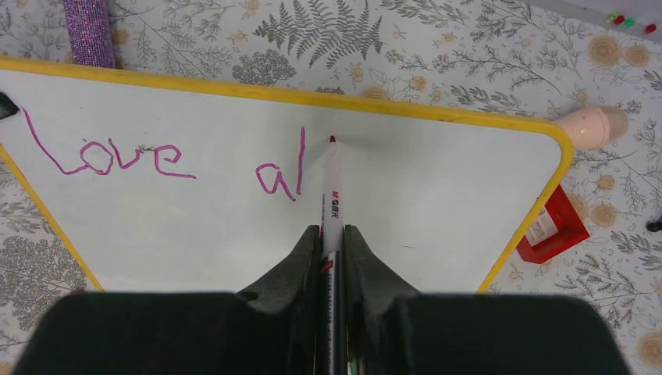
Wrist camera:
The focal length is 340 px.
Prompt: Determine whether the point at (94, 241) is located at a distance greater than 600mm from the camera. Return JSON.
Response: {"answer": false}

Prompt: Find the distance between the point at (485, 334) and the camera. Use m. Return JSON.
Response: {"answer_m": 0.032}

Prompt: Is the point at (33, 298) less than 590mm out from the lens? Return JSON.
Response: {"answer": true}

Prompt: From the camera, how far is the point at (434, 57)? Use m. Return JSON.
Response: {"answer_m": 0.409}

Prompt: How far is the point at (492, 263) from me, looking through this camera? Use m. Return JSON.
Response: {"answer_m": 0.244}

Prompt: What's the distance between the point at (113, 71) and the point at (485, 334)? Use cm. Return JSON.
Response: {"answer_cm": 20.8}

